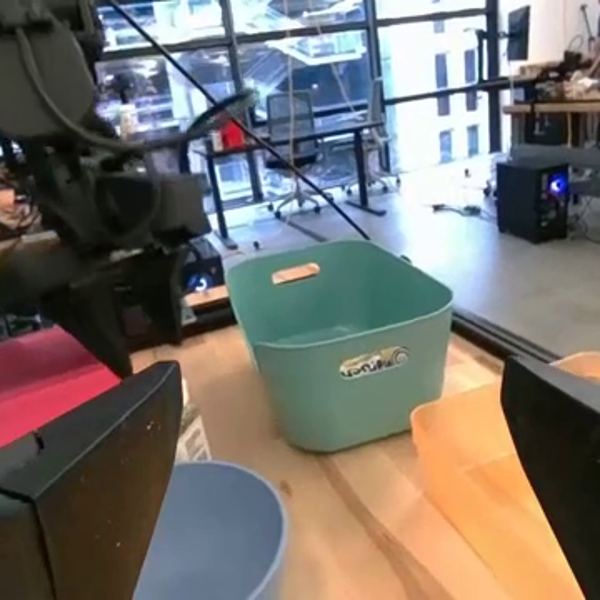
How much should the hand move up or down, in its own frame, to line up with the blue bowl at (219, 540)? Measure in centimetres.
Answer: Down: 23.4 cm.
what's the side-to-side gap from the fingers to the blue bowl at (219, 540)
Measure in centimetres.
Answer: Left: 7.0 cm.
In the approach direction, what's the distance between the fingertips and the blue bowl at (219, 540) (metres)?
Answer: 0.196 m.
